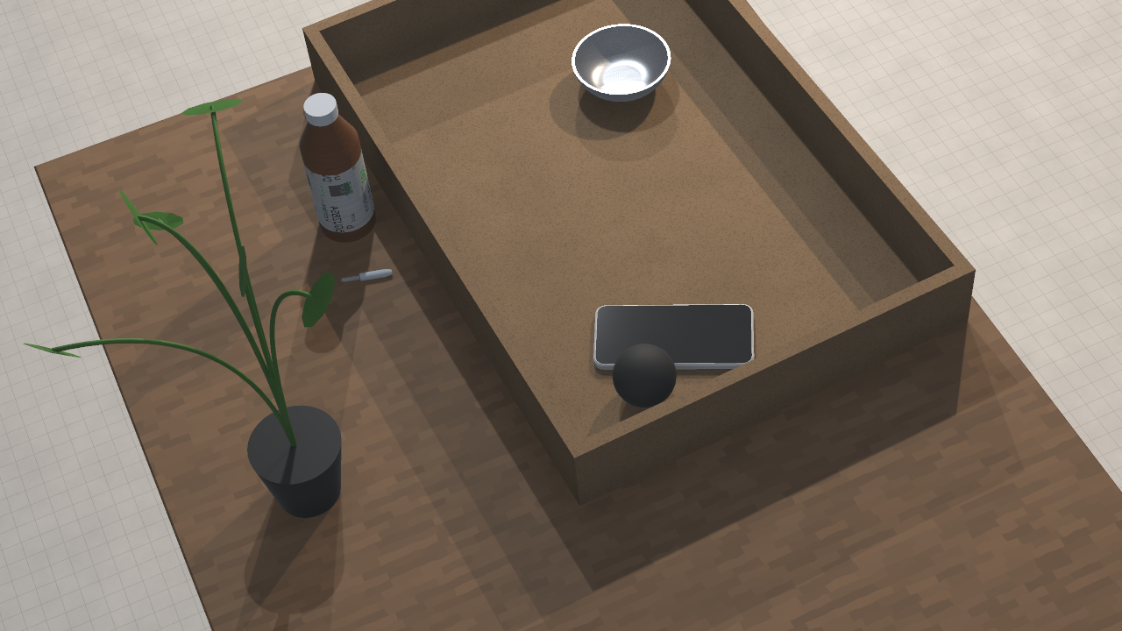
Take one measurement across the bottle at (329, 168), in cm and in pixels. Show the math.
Real size: about 5.4 cm
Edge pixels: (307, 174), (363, 160)
Size in the image = sqrt((363 - 307)^2 + (174 - 160)^2) = 58 px
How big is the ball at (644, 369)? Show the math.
Real size: about 5.5 cm
Edge pixels: (644, 343), (644, 407)
Size in the image = 407 - 343 = 64 px
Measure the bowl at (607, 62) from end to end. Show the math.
Real size: about 10.0 cm
Edge pixels: (571, 62), (670, 62)
Size in the image = 670 - 571 = 99 px
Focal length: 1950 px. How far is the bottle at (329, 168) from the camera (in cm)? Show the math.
Distance = focal length * real size / size in the image = 1950 * 5.4 / 58 = 181.6 cm
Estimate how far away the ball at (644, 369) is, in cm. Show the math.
Distance = focal length * real size / size in the image = 1950 * 5.5 / 64 = 167.6 cm
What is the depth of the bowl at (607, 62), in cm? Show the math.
Distance = focal length * real size / size in the image = 1950 * 10.0 / 99 = 197.0 cm
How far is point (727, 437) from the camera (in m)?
1.726
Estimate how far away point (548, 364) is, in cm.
178.6
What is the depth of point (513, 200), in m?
1.911
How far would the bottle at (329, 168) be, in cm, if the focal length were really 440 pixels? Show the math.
Distance = focal length * real size / size in the image = 440 * 5.4 / 58 = 41.0 cm
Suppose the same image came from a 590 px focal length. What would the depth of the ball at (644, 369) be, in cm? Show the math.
Distance = focal length * real size / size in the image = 590 * 5.5 / 64 = 50.7 cm
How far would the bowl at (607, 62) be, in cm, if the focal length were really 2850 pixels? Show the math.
Distance = focal length * real size / size in the image = 2850 * 10.0 / 99 = 287.9 cm
